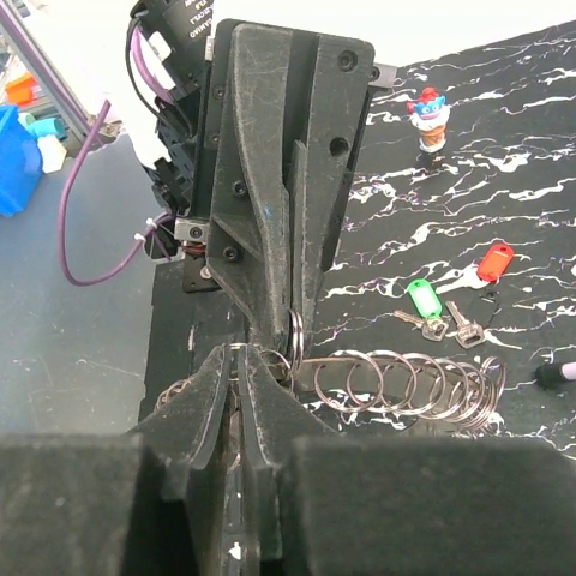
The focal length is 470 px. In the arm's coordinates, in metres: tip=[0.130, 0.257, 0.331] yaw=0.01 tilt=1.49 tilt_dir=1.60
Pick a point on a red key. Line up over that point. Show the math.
Red key: pixel (498, 257)
Going straight down, the gripper lands at: (348, 527)
Gap right in the picture: about 0.185 m
Gap up in the picture: about 0.239 m
Picture right, in the arm's axes = (cos(yaw), sin(yaw)) = (cos(0.01), sin(0.01)) = (1.000, 0.010)
Picture up, in the arm's axes = (-sin(yaw), cos(yaw)) = (-0.010, 1.000)
Move = gap right * picture right + gap up * picture up = 0.185 * (1.000, 0.010) + 0.239 * (-0.010, 1.000) = (0.183, 0.241) m
New position = tip + move = (0.130, 0.257) + (0.183, 0.241) = (0.313, 0.498) m
Length of the move = sqrt(0.183^2 + 0.241^2) = 0.303 m
Lined up to begin with (within 0.02 m)? 0.303 >= 0.02, so no
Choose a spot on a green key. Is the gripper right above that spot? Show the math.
Green key: pixel (429, 306)
Going straight down, the gripper lands at: (348, 527)
Gap right in the picture: about 0.107 m
Gap up in the picture: about 0.196 m
Picture right, in the arm's axes = (cos(yaw), sin(yaw)) = (cos(0.01), sin(0.01)) = (1.000, 0.010)
Picture up, in the arm's axes = (-sin(yaw), cos(yaw)) = (-0.010, 1.000)
Move = gap right * picture right + gap up * picture up = 0.107 * (1.000, 0.010) + 0.196 * (-0.010, 1.000) = (0.105, 0.197) m
New position = tip + move = (0.130, 0.257) + (0.105, 0.197) = (0.235, 0.454) m
Length of the move = sqrt(0.105^2 + 0.197^2) = 0.223 m
Lined up (within 0.02 m)? 0.223 >= 0.02, so no
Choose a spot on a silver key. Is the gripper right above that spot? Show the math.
Silver key: pixel (469, 336)
Going straight down, the gripper lands at: (348, 527)
Gap right in the picture: about 0.136 m
Gap up in the picture: about 0.157 m
Picture right, in the arm's axes = (cos(yaw), sin(yaw)) = (cos(0.01), sin(0.01)) = (1.000, 0.010)
Picture up, in the arm's axes = (-sin(yaw), cos(yaw)) = (-0.010, 1.000)
Move = gap right * picture right + gap up * picture up = 0.136 * (1.000, 0.010) + 0.157 * (-0.010, 1.000) = (0.134, 0.158) m
New position = tip + move = (0.130, 0.257) + (0.134, 0.158) = (0.264, 0.415) m
Length of the move = sqrt(0.134^2 + 0.158^2) = 0.207 m
Lined up (within 0.02 m)? 0.207 >= 0.02, so no
